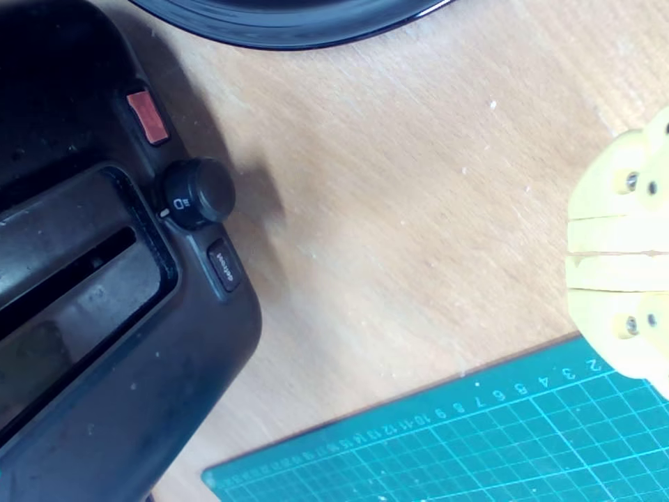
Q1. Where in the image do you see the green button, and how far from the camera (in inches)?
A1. The camera can't see the green button from here.

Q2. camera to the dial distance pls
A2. 9.7 in

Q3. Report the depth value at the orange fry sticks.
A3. I don't see the orange fry sticks anywhere in the frame.

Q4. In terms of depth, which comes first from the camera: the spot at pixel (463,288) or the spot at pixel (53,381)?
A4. the spot at pixel (53,381)

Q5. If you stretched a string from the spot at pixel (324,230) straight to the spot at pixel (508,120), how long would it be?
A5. 4.8 in

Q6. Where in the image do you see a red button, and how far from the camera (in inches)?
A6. (148,117), 10.0 in

